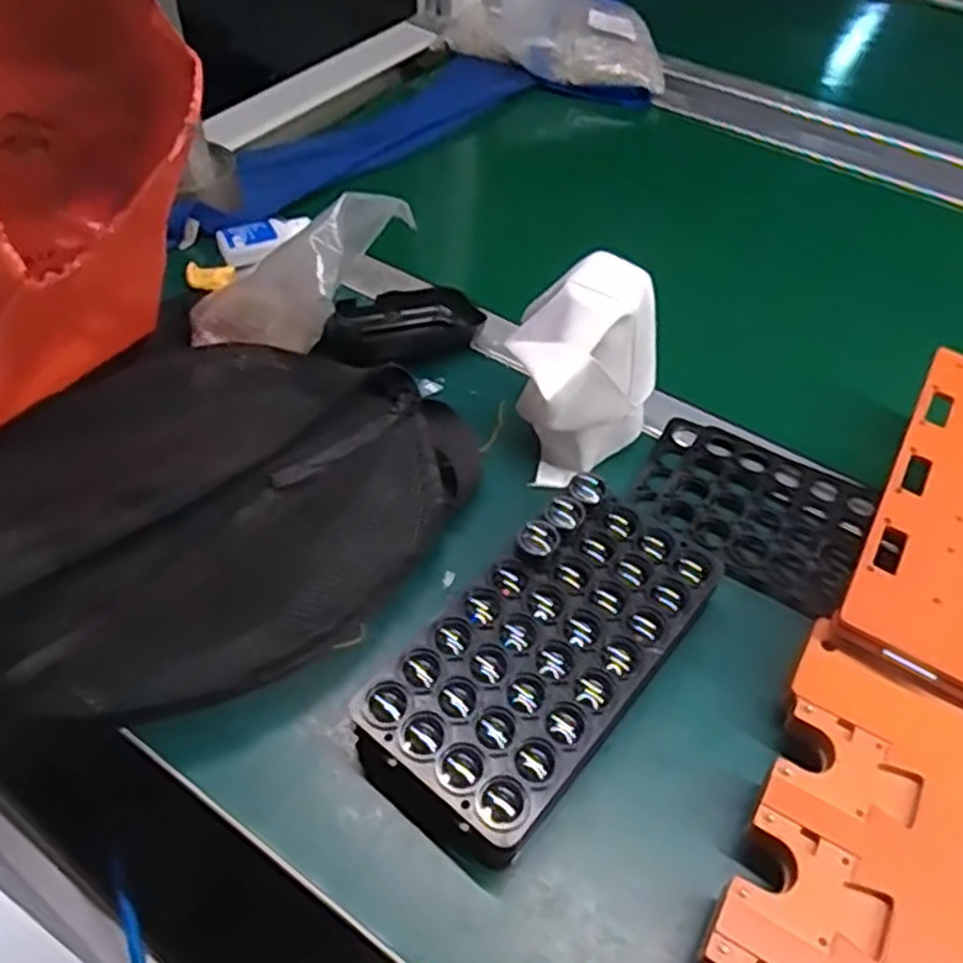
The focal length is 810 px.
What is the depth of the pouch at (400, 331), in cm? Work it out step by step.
Opposite edges: (320, 337), (485, 319)
True size ~ 12.2 cm
Size in pixels = sqrt((485 - 320)**2 + (337 - 319)**2) = 166 px
Depth = focal length * true size / size in pixels = 810 * 12.2 / 166 = 59.5 cm
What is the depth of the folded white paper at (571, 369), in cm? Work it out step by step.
Opposite edges: (587, 255), (587, 472)
True size ~ 13.6 cm
Size in pixels = 472 - 255 = 217 px
Depth = focal length * true size / size in pixels = 810 * 13.6 / 217 = 50.8 cm
